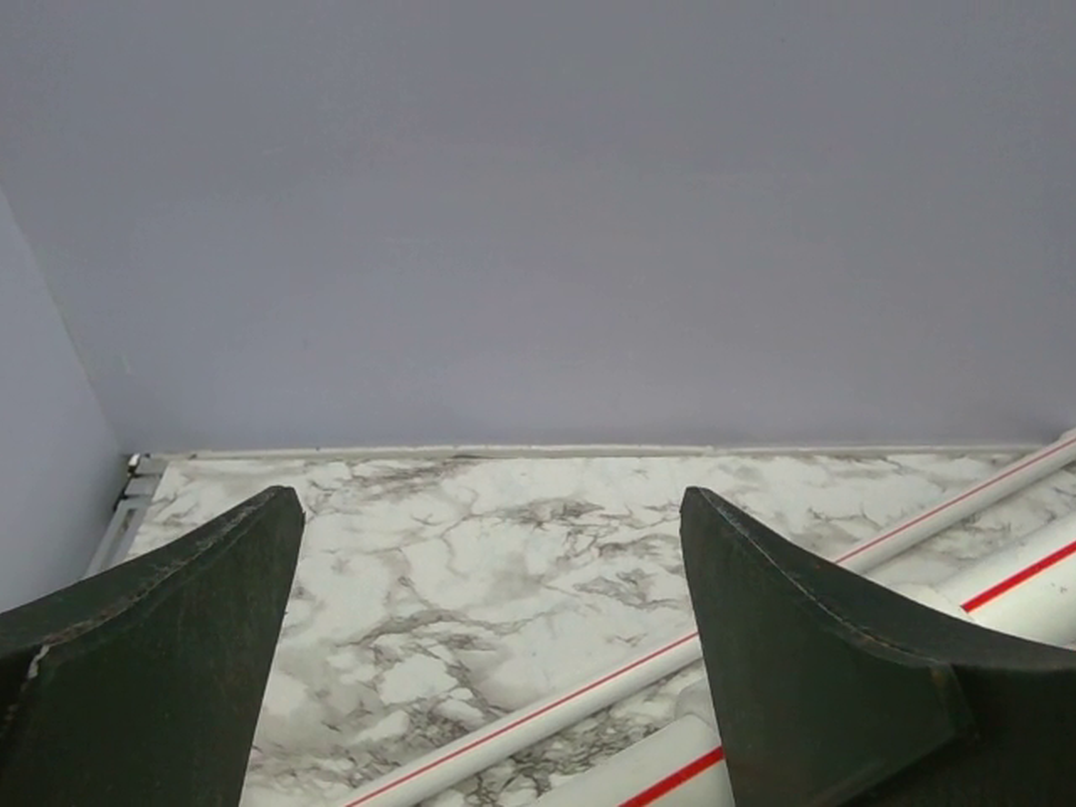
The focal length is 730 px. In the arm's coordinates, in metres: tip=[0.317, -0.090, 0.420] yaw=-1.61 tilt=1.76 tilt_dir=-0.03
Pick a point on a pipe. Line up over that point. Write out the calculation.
Pipe: pixel (474, 752)
Spot straight below the gripper: below the image
Error right in the image ≈ -0.006 m
Error up in the image ≈ 0.138 m
Image right, in the arm's axes = (cos(yaw), sin(yaw)) = (cos(-1.61), sin(-1.61)) = (-0.039, -0.999)
Image up, in the arm's axes = (-sin(yaw), cos(yaw)) = (0.999, -0.039)
Move = error right × image right + error up × image up = -0.006 × (-0.039, -0.999) + 0.138 × (0.999, -0.039) = (0.138, 0.001) m
New position = tip + move = (0.317, -0.090) + (0.138, 0.001) = (0.455, -0.089) m
Distance to move = √(0.138² + 0.001²) = 0.138 m
Lined up before moving (within 0.02 m)? 0.138 ≥ 0.02, so no
